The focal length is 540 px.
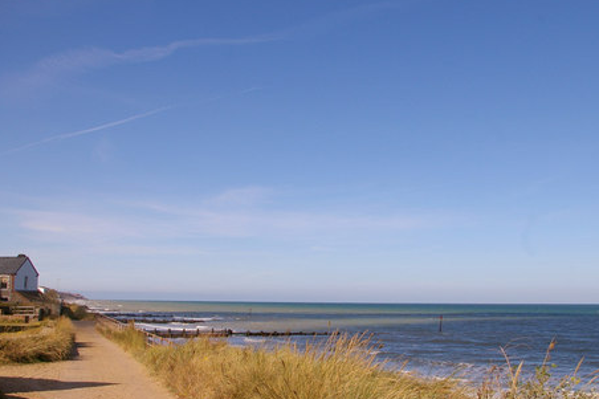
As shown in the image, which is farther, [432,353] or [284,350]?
[432,353]

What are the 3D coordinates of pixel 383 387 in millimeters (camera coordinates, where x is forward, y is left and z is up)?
(6212, -988, -2207)

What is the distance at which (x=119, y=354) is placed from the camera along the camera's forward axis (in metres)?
19.5

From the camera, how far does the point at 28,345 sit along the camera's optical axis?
53.2ft

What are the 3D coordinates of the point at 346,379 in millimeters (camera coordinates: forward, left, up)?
(6457, -574, -2186)

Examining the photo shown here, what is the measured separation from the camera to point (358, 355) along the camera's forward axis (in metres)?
7.42

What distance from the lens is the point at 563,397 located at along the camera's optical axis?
5.06 metres

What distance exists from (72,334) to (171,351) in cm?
1099

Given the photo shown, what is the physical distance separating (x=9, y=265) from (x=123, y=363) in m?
44.4

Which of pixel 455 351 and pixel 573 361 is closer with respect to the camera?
pixel 573 361

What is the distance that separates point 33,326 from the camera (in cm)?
2723

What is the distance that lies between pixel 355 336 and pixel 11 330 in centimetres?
2165

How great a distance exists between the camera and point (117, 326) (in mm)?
30647

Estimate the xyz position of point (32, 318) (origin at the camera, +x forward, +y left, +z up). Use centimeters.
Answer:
(3258, 1552, -702)

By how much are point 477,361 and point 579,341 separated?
1924cm

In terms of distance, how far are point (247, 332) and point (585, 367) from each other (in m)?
30.5

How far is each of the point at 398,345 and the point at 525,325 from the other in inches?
1492

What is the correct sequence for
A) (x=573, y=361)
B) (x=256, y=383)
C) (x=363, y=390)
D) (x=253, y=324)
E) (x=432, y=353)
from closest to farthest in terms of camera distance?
(x=363, y=390) < (x=256, y=383) < (x=573, y=361) < (x=432, y=353) < (x=253, y=324)

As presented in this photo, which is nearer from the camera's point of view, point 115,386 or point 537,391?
point 537,391

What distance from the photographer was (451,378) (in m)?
6.95

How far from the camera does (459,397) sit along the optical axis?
601 cm

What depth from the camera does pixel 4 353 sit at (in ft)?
50.2

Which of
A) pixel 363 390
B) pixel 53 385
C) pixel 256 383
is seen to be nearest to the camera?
pixel 363 390
